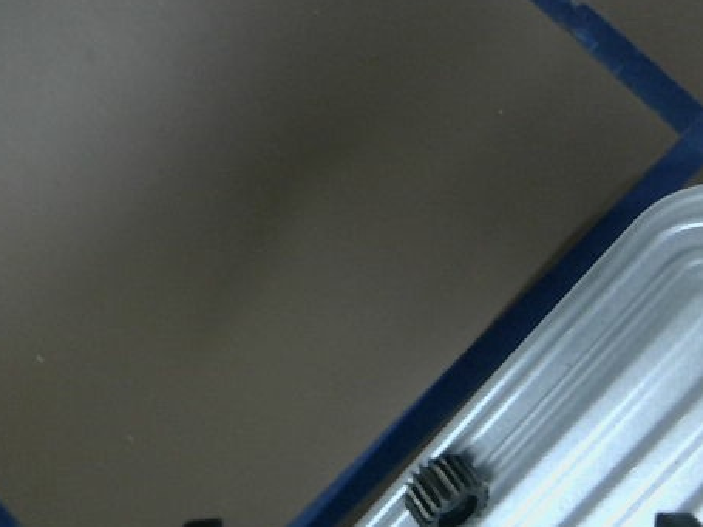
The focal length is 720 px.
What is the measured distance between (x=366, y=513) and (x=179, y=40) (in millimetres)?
160

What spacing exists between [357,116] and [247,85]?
37 millimetres

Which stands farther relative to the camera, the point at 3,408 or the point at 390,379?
the point at 3,408

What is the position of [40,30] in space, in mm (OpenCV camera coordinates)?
(-103, -78, 245)

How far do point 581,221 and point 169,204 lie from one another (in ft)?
0.422

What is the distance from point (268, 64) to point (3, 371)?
5.33 inches

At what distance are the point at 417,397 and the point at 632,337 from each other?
0.065 m

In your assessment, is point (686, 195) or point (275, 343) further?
point (275, 343)

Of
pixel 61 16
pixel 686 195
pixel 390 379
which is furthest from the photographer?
pixel 61 16

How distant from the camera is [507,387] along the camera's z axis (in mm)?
206

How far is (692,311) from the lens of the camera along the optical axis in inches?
7.78

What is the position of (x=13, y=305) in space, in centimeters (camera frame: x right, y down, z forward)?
(-11.3, 1.4, 24.5)

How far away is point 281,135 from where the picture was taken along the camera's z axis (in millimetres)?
227

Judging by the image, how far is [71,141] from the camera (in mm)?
242

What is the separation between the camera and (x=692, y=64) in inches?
7.94

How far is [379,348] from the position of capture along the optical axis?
21.9cm

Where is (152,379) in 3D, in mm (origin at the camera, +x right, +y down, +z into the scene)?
(-64, 38, 235)

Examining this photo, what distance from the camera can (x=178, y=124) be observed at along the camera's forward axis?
0.234 metres

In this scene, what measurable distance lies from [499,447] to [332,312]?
0.064 metres

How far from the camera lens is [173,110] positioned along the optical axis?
23.4cm

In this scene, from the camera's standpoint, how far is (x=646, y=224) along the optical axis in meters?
0.199

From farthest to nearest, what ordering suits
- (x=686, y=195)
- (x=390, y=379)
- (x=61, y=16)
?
(x=61, y=16) → (x=390, y=379) → (x=686, y=195)

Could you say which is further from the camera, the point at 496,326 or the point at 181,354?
the point at 181,354
